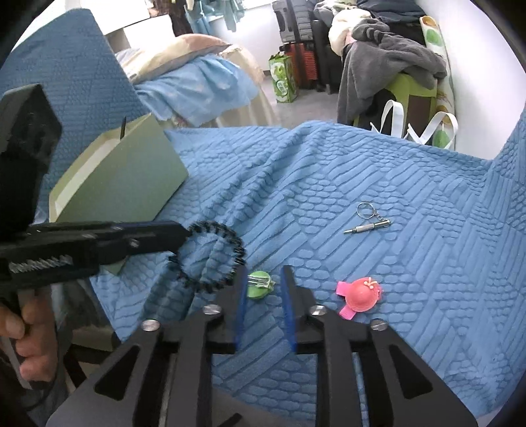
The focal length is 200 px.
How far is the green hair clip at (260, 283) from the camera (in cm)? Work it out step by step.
Actual span ≈ 2.3 cm
Edges: (259, 299), (261, 270)
Span in the image = √((261 - 259)² + (299 - 270)²) = 29 px
Distance = focal length × actual span / span in the image = 200 × 2.3 / 29 = 15.9 cm
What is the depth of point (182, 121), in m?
0.509
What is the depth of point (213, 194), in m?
0.240
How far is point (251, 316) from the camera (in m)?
0.146
